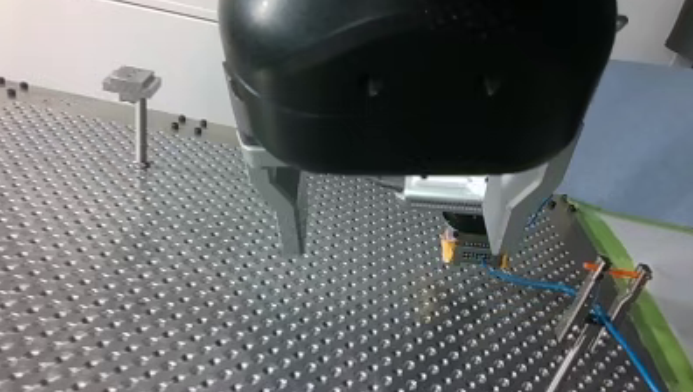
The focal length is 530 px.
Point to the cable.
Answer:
(543, 284)

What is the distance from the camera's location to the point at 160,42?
1.158 metres

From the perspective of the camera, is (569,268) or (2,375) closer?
(2,375)

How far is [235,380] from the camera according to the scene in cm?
38.1

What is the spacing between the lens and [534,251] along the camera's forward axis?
0.628 m

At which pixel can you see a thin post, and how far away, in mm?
(142,132), 590 mm

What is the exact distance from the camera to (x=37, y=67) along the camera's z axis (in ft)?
3.923

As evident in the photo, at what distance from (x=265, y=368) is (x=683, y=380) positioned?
0.381 metres

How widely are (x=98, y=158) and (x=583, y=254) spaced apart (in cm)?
58.3

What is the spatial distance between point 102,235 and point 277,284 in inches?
6.60

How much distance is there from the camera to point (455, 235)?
1.675ft

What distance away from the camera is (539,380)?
44.2 cm

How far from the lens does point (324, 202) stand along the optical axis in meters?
0.630

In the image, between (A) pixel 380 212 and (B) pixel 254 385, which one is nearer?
(B) pixel 254 385

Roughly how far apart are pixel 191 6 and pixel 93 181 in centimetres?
67.4

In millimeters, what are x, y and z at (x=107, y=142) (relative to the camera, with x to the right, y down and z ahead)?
(-285, -63, 647)

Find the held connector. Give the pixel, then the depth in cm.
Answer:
(459, 249), 51.0 cm

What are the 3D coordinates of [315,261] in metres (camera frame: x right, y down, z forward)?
(-0.030, 0.065, 0.523)

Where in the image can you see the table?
(655, 329)

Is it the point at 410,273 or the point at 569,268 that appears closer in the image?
the point at 410,273

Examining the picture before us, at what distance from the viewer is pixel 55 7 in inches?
44.60
